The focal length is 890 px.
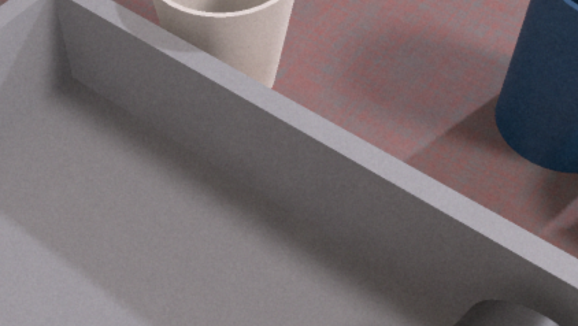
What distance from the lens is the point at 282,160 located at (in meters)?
0.453

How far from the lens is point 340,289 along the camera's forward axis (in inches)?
17.93

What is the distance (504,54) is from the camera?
0.564 metres

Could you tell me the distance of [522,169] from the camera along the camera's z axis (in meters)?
0.510

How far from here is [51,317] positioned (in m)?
0.439

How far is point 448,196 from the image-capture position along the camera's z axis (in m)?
0.404

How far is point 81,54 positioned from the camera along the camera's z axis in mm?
511
